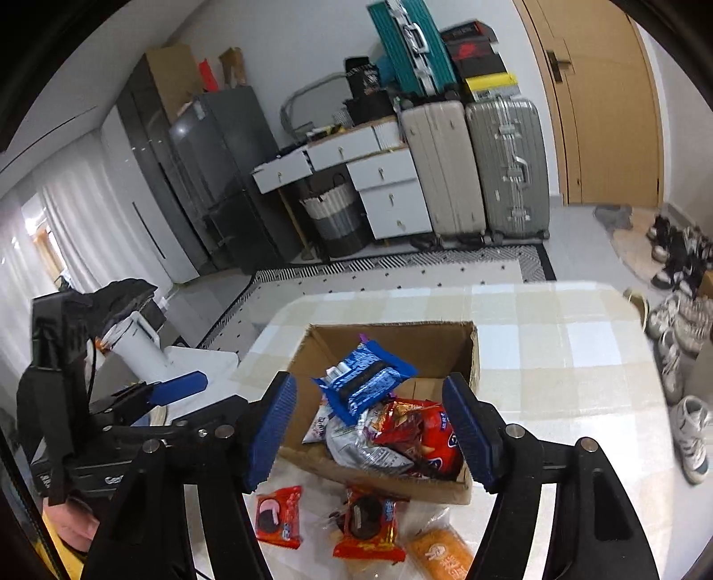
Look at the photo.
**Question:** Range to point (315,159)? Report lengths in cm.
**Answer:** 147.4

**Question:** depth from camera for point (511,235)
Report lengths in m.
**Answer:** 1.416

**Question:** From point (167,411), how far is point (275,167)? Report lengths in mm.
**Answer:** 1557

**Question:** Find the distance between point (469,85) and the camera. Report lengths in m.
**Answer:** 1.009

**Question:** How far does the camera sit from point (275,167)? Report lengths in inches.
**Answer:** 61.5

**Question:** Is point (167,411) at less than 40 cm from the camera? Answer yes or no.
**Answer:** no

